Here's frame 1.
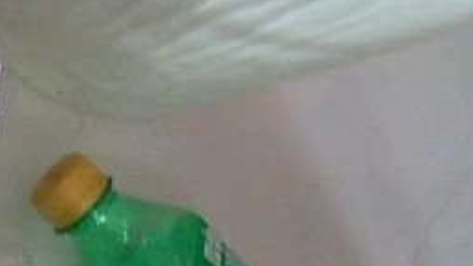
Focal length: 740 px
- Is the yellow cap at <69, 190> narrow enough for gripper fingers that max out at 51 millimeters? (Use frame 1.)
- Yes.
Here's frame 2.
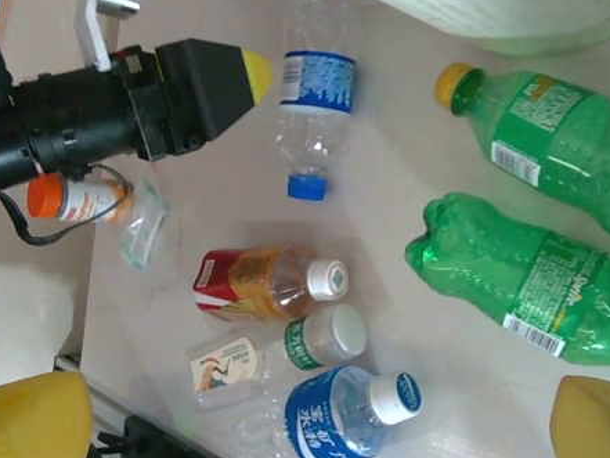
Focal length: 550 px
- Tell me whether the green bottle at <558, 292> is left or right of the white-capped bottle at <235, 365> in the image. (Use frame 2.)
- Right.
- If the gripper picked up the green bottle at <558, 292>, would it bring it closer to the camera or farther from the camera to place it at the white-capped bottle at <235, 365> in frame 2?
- Farther.
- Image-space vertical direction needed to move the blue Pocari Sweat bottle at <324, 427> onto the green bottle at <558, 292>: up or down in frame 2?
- Up.
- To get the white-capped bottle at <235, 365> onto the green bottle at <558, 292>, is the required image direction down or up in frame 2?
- Up.
